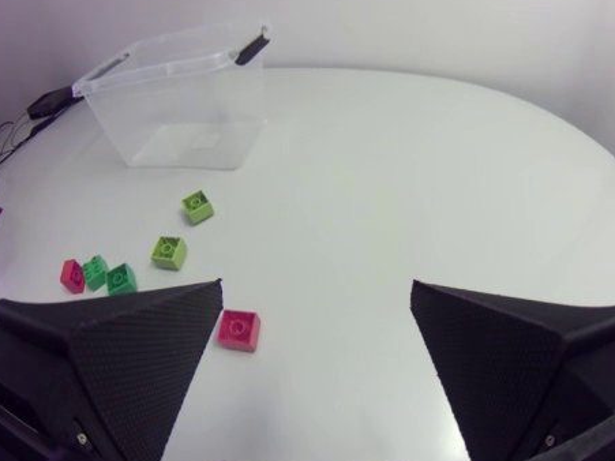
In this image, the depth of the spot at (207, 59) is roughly 28.0 cm.
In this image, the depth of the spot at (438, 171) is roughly 39.6 cm.
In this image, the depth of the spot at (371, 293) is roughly 29.3 cm.
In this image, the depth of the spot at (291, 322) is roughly 28.2 cm.
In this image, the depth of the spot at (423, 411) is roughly 21.5 cm.
